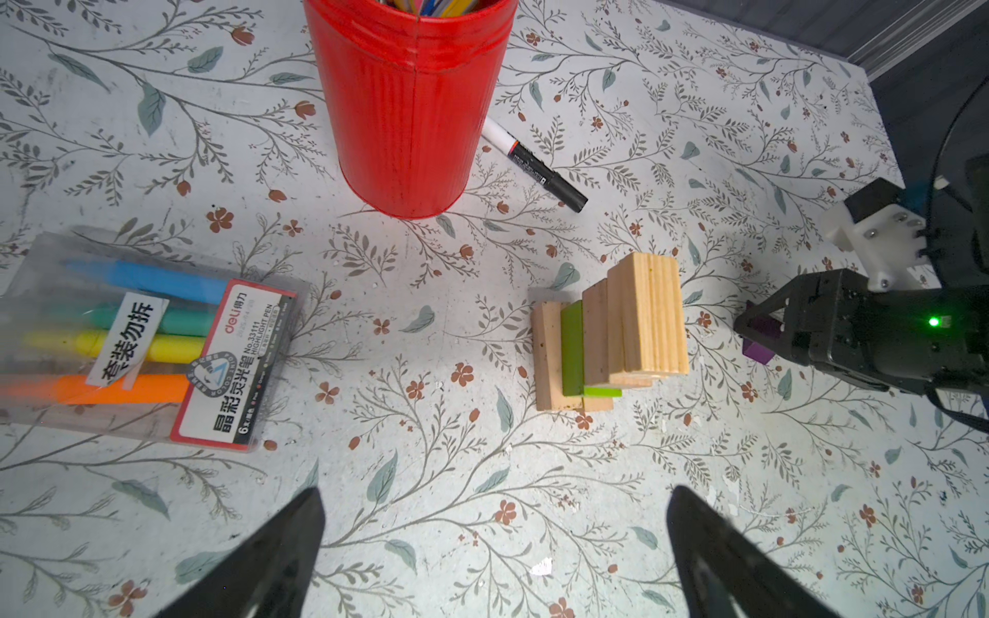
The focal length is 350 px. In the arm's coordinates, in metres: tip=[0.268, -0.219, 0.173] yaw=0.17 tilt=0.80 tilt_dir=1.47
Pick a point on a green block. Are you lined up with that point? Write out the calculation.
Green block: at (572, 316)
Where the gripper would land if it went straight down: (429, 457)
Gap right in the picture ≈ 0.090 m
Gap up in the picture ≈ 0.088 m
Picture right, in the arm's axes = (cos(yaw), sin(yaw)) = (cos(0.17), sin(0.17)) = (0.986, 0.169)
Picture up, in the arm's axes = (-sin(yaw), cos(yaw)) = (-0.169, 0.986)
Move = gap right × picture right + gap up × picture up = 0.090 × (0.986, 0.169) + 0.088 × (-0.169, 0.986) = (0.074, 0.102) m
New position = tip + move = (0.268, -0.219) + (0.074, 0.102) = (0.342, -0.117) m
Length of the move = √(0.074² + 0.102²) = 0.126 m
Lined up (within 0.02 m)? 0.126 ≥ 0.02, so no
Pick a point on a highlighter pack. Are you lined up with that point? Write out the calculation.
Highlighter pack: at (142, 344)
Where the gripper would land if it went straight down: (429, 457)
Gap right in the picture ≈ -0.168 m
Gap up in the picture ≈ 0.062 m
Picture right, in the arm's axes = (cos(yaw), sin(yaw)) = (cos(0.17), sin(0.17)) = (0.986, 0.169)
Picture up, in the arm's axes = (-sin(yaw), cos(yaw)) = (-0.169, 0.986)
Move = gap right × picture right + gap up × picture up = -0.168 × (0.986, 0.169) + 0.062 × (-0.169, 0.986) = (-0.176, 0.033) m
New position = tip + move = (0.268, -0.219) + (-0.176, 0.033) = (0.092, -0.186) m
Length of the move = √((-0.176)² + 0.033²) = 0.179 m
Lined up (within 0.02 m)? 0.179 ≥ 0.02, so no
